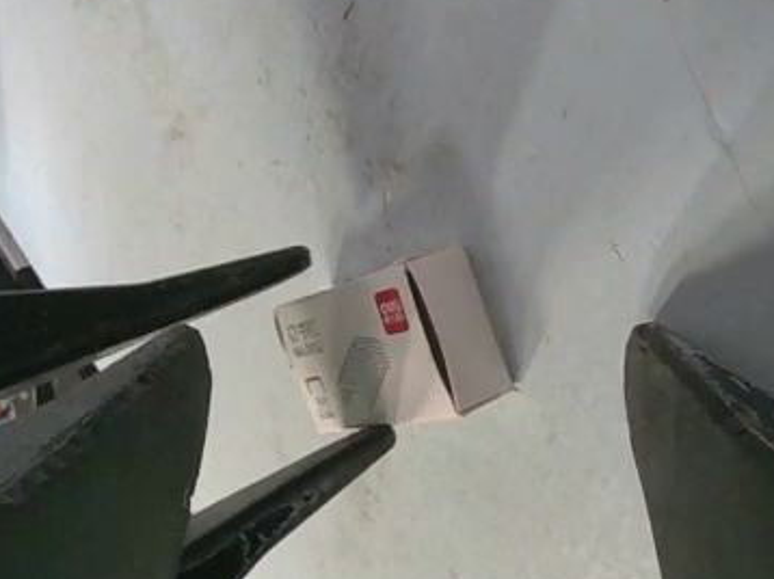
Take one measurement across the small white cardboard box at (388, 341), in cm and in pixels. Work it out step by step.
Physical size: about 2.9 cm
Edges: (366, 277), (416, 419)
Apparent size = sqrt((416 - 366)^2 + (419 - 277)^2) = 151 px
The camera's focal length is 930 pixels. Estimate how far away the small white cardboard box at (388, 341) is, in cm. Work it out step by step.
Depth = focal length * physical size / apparent size = 930 * 2.9 / 151 = 17.9 cm
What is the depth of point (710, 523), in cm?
10.5
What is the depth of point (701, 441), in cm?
10.8
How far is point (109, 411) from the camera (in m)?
0.103
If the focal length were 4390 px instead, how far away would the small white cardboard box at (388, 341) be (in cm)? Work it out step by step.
Depth = focal length * physical size / apparent size = 4390 * 2.9 / 151 = 84.3 cm
